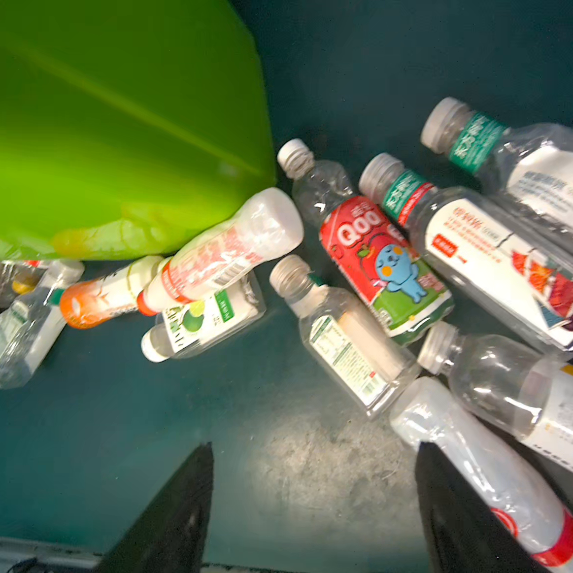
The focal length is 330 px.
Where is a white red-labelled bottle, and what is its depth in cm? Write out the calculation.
Pixel: (261, 232)
Endpoints: (203, 232), (231, 283)
Size in pixels = √((231 - 203)² + (283 - 232)²) = 58 px
Physical size ≈ 5.1 cm
Depth = focal length × physical size / size in pixels = 330 × 5.1 / 58 = 29.0 cm
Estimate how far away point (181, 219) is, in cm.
28.6
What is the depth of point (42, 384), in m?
0.544
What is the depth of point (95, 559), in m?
0.489
